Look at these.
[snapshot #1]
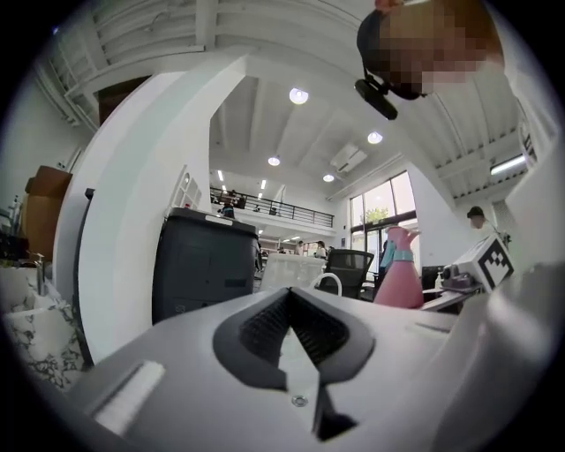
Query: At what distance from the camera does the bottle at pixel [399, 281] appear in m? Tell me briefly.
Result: Somewhere near 0.13 metres.
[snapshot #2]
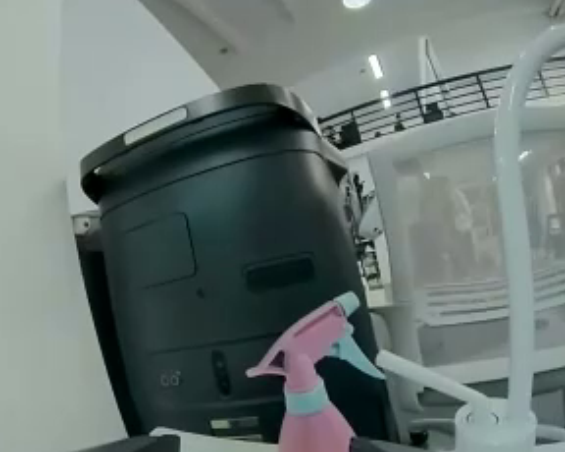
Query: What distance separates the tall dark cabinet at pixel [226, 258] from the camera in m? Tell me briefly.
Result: About 0.51 metres from the camera.
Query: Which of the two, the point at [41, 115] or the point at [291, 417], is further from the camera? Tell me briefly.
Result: Farther: the point at [41, 115]
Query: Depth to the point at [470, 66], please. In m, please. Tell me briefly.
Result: About 4.70 metres.
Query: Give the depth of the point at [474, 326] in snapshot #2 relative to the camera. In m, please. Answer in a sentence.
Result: That's 0.52 metres.
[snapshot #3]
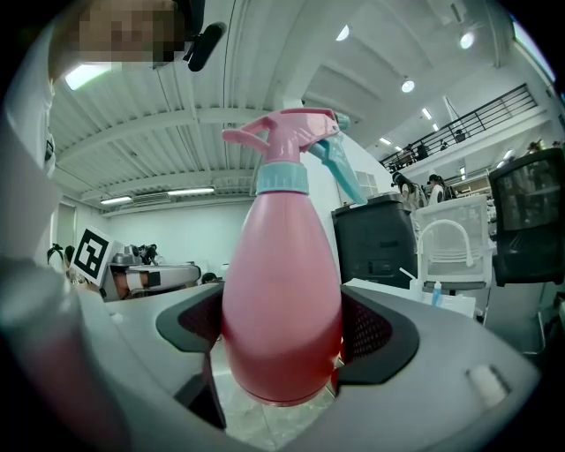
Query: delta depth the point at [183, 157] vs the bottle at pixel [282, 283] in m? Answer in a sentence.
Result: My estimate is 1.99 metres.
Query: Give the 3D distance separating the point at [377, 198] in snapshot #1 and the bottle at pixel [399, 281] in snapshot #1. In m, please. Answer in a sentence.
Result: That's roughly 6.04 metres.
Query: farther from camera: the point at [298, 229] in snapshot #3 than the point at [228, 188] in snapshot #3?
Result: No.
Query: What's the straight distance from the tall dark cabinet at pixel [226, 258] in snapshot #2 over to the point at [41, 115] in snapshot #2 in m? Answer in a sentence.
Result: My estimate is 0.51 metres.
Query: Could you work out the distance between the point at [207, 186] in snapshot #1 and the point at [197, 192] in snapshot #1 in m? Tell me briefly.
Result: approx 0.93 metres
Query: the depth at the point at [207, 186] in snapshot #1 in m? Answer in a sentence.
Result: The depth is 2.96 metres.
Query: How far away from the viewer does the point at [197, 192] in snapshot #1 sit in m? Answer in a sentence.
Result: The depth is 2.17 metres.
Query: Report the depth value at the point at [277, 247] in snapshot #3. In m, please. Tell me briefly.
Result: 0.07 metres.
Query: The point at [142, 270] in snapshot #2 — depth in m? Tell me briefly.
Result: 0.54 metres or so.
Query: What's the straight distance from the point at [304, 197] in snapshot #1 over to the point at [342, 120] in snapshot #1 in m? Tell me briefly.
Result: Approximately 3.90 metres.
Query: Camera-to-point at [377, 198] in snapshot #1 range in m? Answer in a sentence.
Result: It's 4.82 metres away.
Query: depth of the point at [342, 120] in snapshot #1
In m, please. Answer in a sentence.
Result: It's roughly 3.58 metres from the lens.
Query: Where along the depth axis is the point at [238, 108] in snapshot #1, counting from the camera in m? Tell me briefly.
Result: About 3.63 metres from the camera.
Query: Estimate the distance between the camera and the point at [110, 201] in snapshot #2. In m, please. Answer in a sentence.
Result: I'd estimate 0.59 metres.
